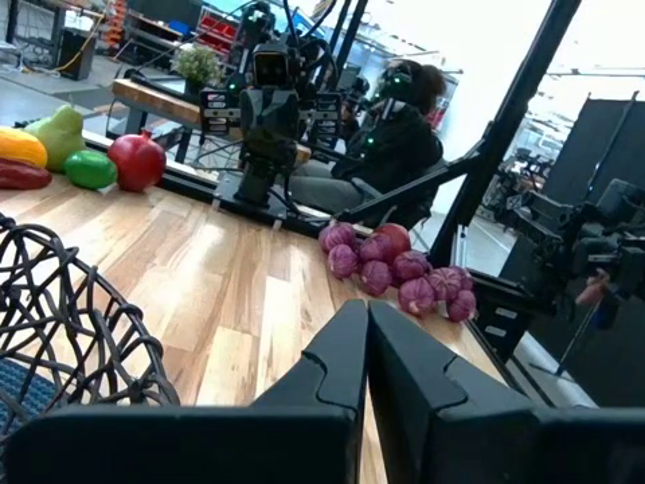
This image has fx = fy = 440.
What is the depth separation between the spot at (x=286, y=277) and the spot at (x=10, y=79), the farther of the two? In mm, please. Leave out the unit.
3616
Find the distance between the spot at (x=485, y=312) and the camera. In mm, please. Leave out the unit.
863
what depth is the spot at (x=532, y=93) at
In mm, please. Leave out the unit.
709
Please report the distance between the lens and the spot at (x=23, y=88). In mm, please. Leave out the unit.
4094
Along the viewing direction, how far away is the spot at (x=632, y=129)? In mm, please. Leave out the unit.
2576
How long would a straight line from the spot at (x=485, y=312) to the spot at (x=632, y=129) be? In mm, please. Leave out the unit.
2455
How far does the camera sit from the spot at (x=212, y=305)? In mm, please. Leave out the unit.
459
